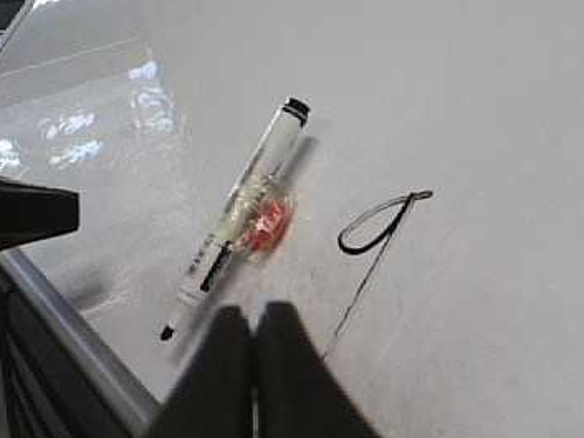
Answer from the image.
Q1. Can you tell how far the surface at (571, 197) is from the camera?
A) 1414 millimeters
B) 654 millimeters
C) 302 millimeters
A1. C

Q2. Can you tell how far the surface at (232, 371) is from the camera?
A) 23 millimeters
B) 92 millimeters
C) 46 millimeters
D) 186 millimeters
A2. B

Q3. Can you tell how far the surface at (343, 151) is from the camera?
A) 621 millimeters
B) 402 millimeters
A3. B

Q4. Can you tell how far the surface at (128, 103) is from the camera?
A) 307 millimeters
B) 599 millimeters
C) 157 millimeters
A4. B

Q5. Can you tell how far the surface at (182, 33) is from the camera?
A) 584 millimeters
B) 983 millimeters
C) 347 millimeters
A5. A

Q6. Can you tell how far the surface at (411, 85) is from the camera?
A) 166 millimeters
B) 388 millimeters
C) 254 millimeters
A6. B

